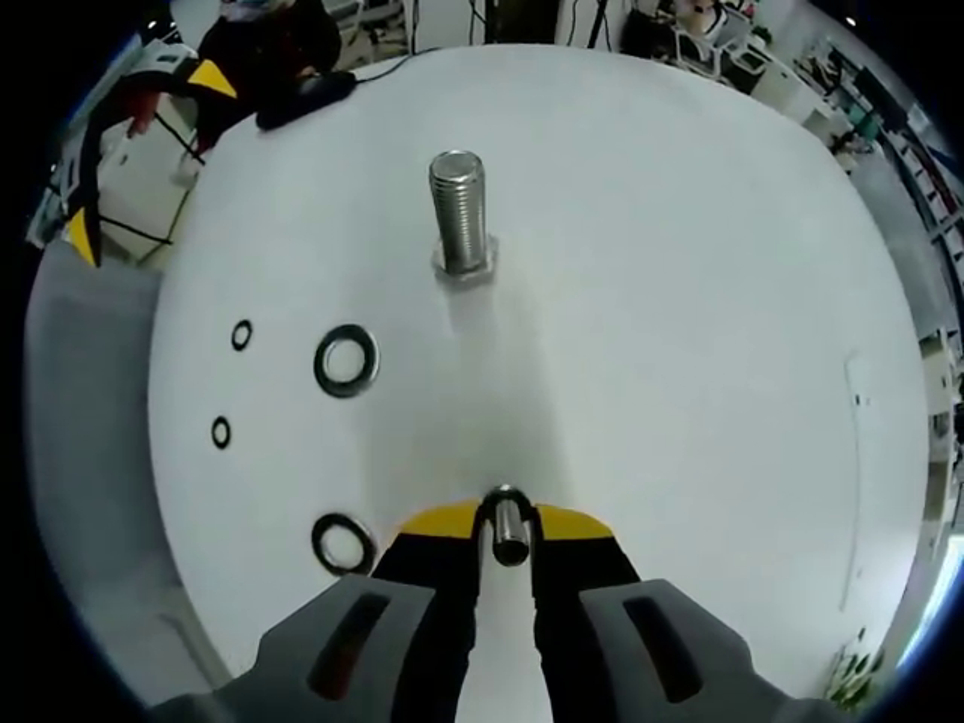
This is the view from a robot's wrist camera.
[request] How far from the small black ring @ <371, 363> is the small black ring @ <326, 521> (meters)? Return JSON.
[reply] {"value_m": 0.079}
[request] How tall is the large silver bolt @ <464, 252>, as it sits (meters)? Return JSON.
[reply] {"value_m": 0.065}
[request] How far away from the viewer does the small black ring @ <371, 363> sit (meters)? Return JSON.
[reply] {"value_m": 0.140}
